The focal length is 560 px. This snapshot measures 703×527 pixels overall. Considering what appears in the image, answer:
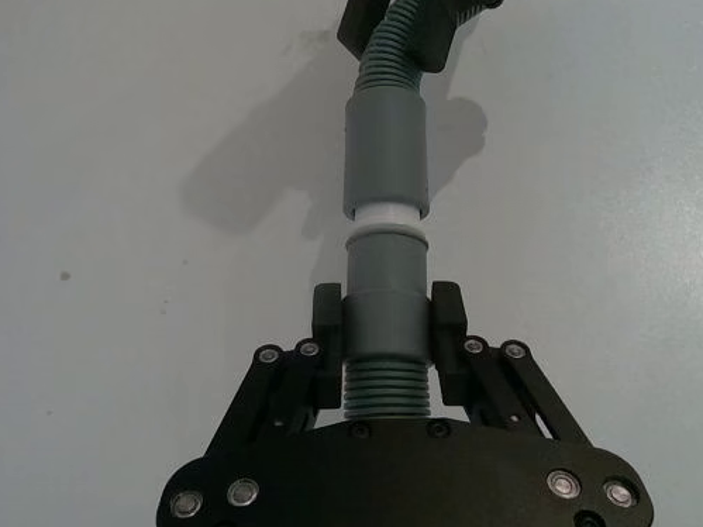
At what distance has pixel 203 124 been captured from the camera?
0.320 metres

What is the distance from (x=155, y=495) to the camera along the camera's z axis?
0.228 m

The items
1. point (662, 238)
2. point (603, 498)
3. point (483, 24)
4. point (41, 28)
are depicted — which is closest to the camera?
point (603, 498)

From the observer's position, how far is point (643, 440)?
19.8cm

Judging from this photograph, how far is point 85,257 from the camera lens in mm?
297

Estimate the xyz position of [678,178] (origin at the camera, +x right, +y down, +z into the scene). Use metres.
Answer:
(0.141, -0.037, 0.232)

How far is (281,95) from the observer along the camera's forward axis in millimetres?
312

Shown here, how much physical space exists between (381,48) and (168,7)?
271mm

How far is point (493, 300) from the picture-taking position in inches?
9.04

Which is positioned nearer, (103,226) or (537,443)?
(537,443)

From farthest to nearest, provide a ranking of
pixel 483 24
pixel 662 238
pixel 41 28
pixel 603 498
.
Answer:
pixel 41 28 → pixel 483 24 → pixel 662 238 → pixel 603 498

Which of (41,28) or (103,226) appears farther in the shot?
(41,28)

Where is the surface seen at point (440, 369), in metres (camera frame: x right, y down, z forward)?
(0.024, 0.029, 0.152)

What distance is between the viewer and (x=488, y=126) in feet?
0.870

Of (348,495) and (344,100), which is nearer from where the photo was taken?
(348,495)

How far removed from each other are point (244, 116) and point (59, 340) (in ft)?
0.495

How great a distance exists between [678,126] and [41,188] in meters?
0.345

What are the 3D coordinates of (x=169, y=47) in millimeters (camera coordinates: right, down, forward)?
(-121, -144, 365)

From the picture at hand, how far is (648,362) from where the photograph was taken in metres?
0.209

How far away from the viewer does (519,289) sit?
0.230 m

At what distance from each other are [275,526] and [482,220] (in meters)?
0.174
